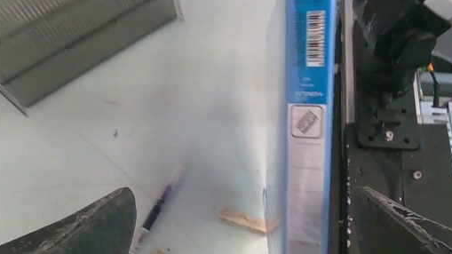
Suppose a laser rangefinder on the camera measures both. Which reflection returns sooner, the folder near (x=305, y=156) or the wooden clip near (x=246, y=219)?
1. the wooden clip
2. the folder
2
If the robot shifts sideways to the camera's left, does it go toward or away from the folder near (x=305, y=156)?
1. away from
2. toward
1
In 'the wooden clip near (x=246, y=219) is ___ the camera than the folder near (x=305, y=156)', which phrase, farther from or closer to, would make the sentence wrong?
1. farther from
2. closer to
2
A scan reads the image's pixels row by row starting from the top. Which does it reach first, the wooden clip near (x=246, y=219) or the folder near (x=305, y=156)?
1. the folder
2. the wooden clip
1
